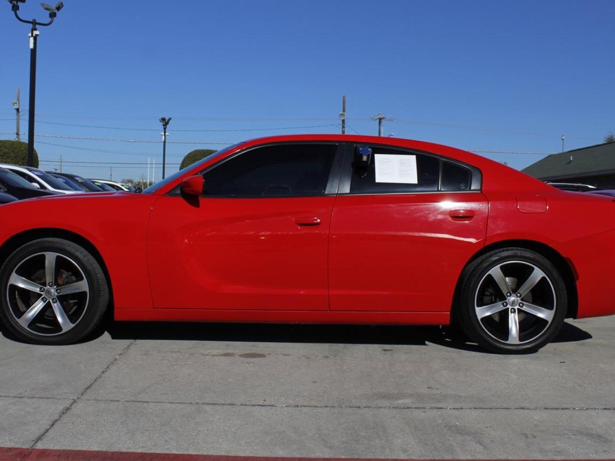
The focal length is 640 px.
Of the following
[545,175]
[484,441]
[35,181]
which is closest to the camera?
[484,441]

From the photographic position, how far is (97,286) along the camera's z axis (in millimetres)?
4497

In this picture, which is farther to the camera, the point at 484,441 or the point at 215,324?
the point at 215,324

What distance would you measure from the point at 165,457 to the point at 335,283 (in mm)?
1897

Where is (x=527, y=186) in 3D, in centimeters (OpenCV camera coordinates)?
(160, -32, 467)

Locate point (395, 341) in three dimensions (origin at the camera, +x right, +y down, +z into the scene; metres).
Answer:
(0.70, 0.88, 5.07)

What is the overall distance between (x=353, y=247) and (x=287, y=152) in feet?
2.95

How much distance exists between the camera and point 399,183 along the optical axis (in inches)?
182

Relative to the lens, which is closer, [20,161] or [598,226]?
[598,226]

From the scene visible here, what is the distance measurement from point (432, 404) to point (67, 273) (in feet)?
8.94

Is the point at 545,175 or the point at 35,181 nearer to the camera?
the point at 35,181

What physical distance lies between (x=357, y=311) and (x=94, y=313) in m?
1.86

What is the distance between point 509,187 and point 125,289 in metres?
2.84

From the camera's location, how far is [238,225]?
4.45 meters

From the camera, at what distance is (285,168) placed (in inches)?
185

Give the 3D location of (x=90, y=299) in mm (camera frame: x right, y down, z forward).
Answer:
(-1532, 487, 4505)

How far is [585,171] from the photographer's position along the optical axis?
29.9m

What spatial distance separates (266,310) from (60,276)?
5.04ft

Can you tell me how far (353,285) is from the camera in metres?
4.47

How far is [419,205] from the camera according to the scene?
451 cm

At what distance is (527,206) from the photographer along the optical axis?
4569 millimetres

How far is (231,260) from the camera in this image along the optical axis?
445 centimetres

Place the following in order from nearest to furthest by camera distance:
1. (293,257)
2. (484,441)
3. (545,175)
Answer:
(484,441) < (293,257) < (545,175)
